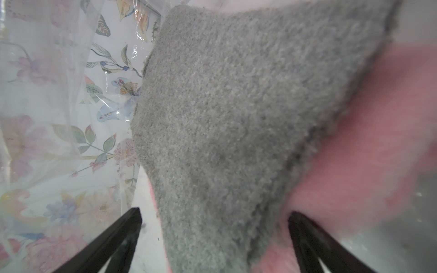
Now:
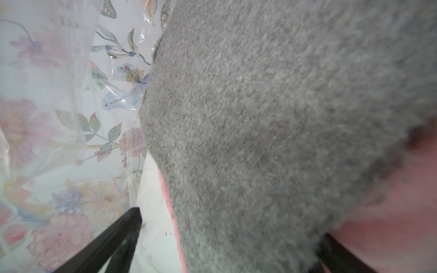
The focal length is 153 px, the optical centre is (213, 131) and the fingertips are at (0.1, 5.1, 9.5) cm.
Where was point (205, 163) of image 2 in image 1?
[182, 165]
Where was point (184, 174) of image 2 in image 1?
[166, 177]
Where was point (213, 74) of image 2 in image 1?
[189, 89]
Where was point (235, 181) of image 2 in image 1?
[203, 178]
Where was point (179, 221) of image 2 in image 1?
[162, 219]
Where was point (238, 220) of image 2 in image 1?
[205, 211]
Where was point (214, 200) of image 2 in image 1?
[188, 196]
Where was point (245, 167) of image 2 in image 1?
[210, 166]
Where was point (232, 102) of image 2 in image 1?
[202, 113]
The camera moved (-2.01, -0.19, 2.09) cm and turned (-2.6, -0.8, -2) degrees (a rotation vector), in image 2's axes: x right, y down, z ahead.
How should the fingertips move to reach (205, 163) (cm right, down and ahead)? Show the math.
In image 1: (182, 165)
Lens distortion: small
With the camera's turn undone = (182, 165) rotated by (2.6, 0.8, 2) degrees = (183, 157)
Disparity in x = 183 - 205 = -22 px
Pixels from centre = 183 - 213 = -30 px
Depth = (focal length * move right - pixels from centre * move ahead) / disparity = (153 * (-2.01) - (-30) * 2.09) / (-22) = (-307.53 - (-62.7)) / (-22) = -244.83 / (-22) = 11.1 cm
Right of the camera = (x - centre x) * depth / focal length = (205 - 213) * 11.1 / 153 = -0.6 cm
Down from the camera = (y - centre y) * depth / focal length = (163 - 131) * 11.1 / 153 = 2.3 cm
From the fingertips = (right, down, depth) - fingertips = (-0.6, 2.3, 11.1) - (0.1, 5.1, 9.5) = (-0.7, -2.8, 1.6) cm
Between the fingers? no
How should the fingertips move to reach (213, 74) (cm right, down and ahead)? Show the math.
In image 1: (189, 89)
Lens distortion: small
With the camera's turn undone = (189, 89) rotated by (2.6, 0.8, 2) degrees = (192, 81)
Disparity in x = 192 - 213 = -21 px
Pixels from centre = 192 - 213 = -21 px
Depth = (focal length * move right - pixels from centre * move ahead) / disparity = (153 * (-2.01) - (-21) * 2.09) / (-21) = (-307.53 - (-43.89)) / (-21) = -263.64 / (-21) = 12.6 cm
Right of the camera: about 0.0 cm
Down from the camera: about -4.3 cm
From the fingertips = (right, down, depth) - fingertips = (0.0, -4.3, 12.6) - (0.1, 5.1, 9.5) = (-0.1, -9.4, 3.1) cm
Between the fingers? no
